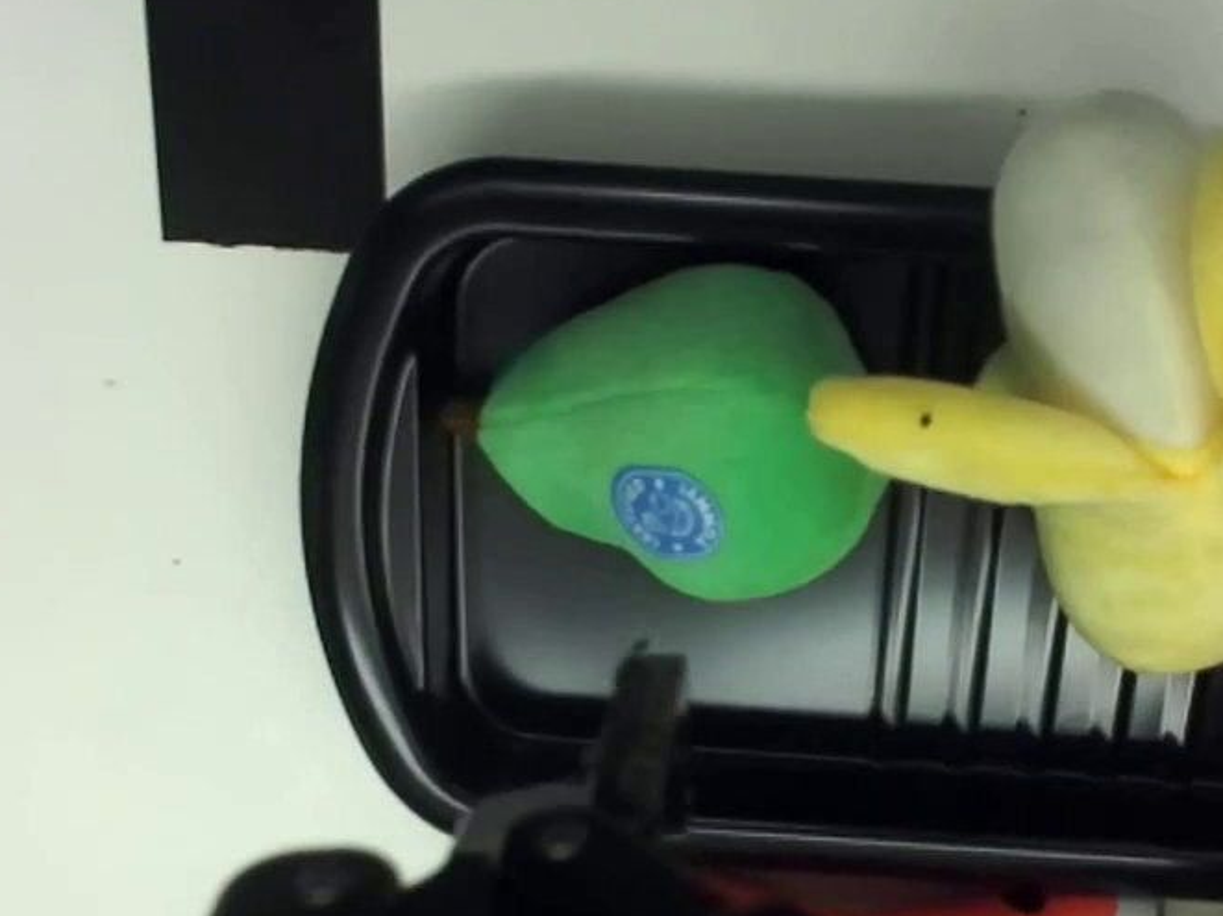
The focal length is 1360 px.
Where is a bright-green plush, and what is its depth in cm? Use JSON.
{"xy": [704, 432], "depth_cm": 24.6}
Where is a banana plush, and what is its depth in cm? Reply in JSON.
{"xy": [1196, 580], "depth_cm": 24.1}
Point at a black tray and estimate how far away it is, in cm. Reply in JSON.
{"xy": [761, 681], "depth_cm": 32.5}
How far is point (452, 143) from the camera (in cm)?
29.3
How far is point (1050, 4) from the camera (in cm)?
28.0
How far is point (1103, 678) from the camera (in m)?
0.320
